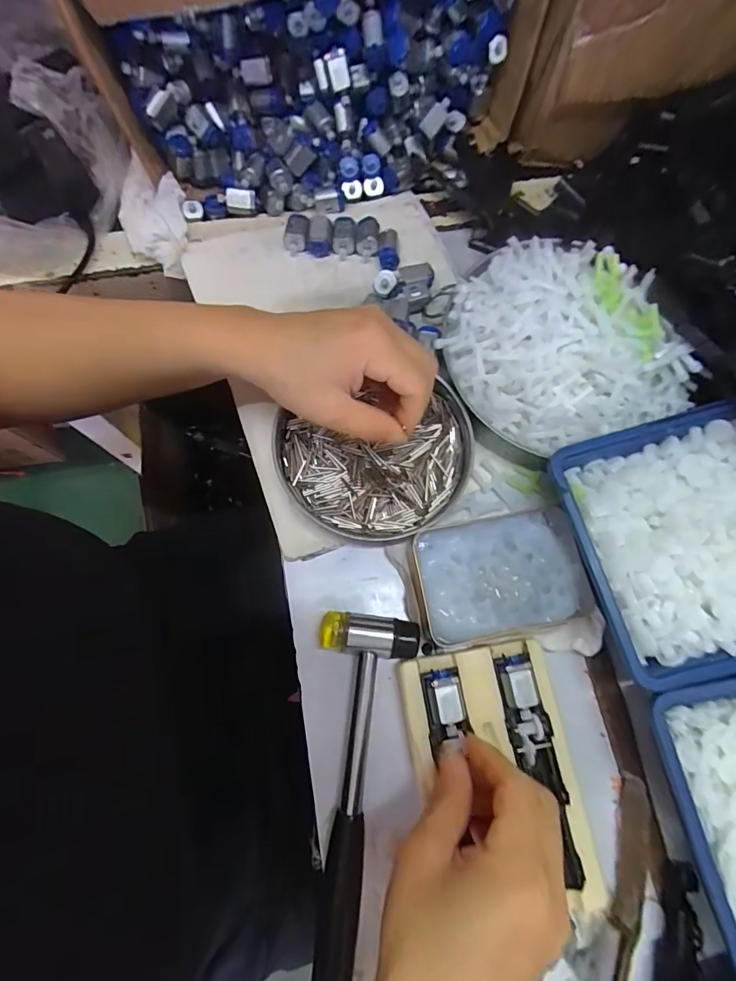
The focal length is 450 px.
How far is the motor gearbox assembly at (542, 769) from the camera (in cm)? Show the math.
Edge pixels: (511, 654), (568, 889)
Actual size ~ 13.5 cm
Size in the image = sqrt((568 - 511)**2 + (889 - 654)**2) = 242 px
Depth = focal length * actual size / size in the image = 450 * 13.5 / 242 = 25.1 cm
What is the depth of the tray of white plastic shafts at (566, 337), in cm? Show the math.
Edge pixels: (444, 362), (701, 364)
Actual size ~ 17.7 cm
Size in the image = sqrt((701 - 444)**2 + (364 - 362)**2) = 257 px
Depth = focal length * actual size / size in the image = 450 * 17.7 / 257 = 31.0 cm
